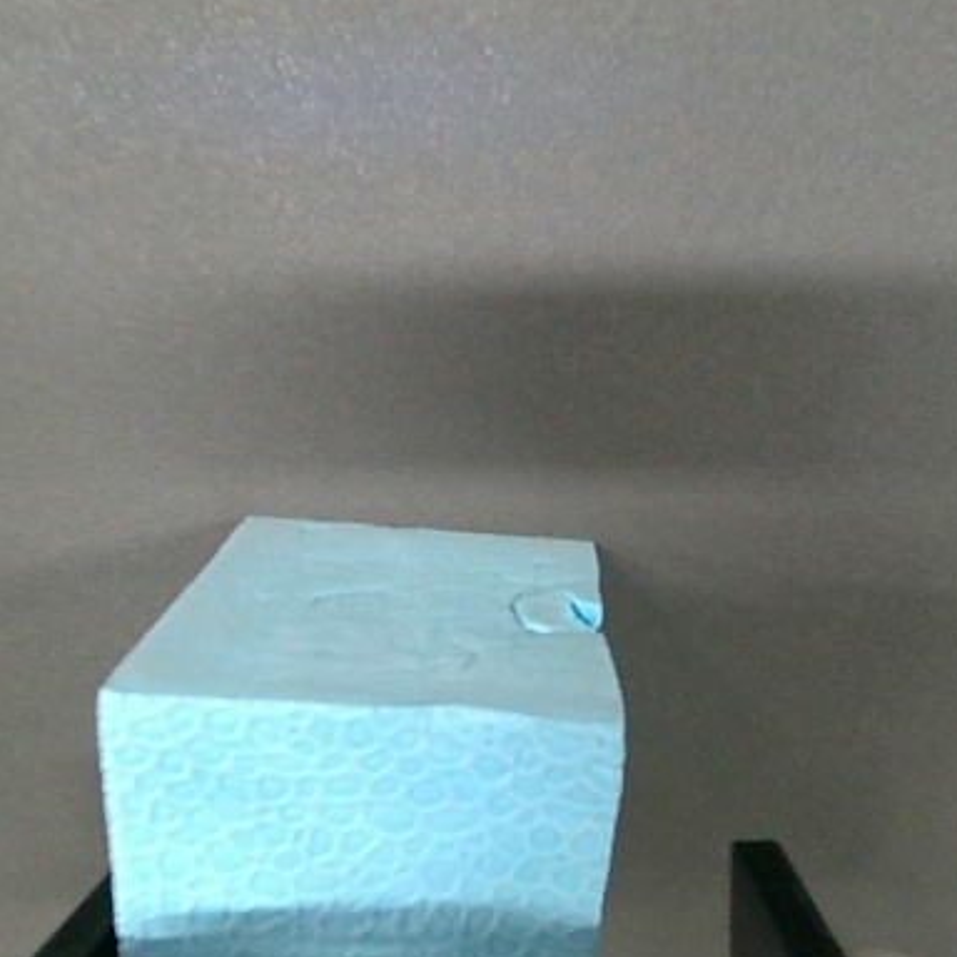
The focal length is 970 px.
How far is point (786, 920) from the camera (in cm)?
12.5
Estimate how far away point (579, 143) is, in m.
0.139
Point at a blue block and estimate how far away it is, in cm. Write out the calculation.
Location: (360, 738)
Edge pixels: (105, 800), (612, 829)
Apparent span = √((612 - 105)² + (829 - 800)²) = 508 px
Real span ≈ 5.6 cm
Depth = focal length · real span / apparent span = 970 · 5.6 / 508 = 10.7 cm
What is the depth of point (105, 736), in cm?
10.3
